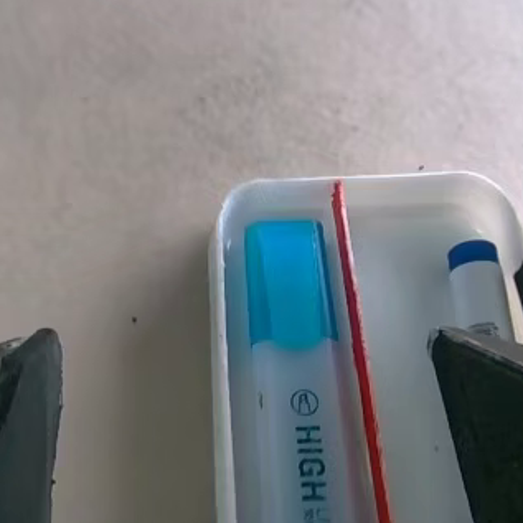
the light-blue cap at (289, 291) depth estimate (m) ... 0.171
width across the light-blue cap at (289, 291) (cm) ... 2.2
